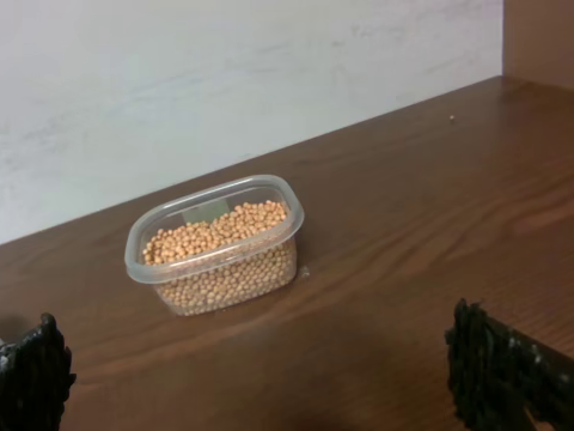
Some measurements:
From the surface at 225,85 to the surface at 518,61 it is 47.1 cm.
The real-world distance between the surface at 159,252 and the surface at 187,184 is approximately 26.8 cm.
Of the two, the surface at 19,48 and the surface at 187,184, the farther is the surface at 187,184.
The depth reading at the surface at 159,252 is 35.2 cm.
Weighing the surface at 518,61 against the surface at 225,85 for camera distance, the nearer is the surface at 225,85.
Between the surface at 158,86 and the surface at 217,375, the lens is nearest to the surface at 217,375.
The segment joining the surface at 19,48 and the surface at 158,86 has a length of 18.0 cm.
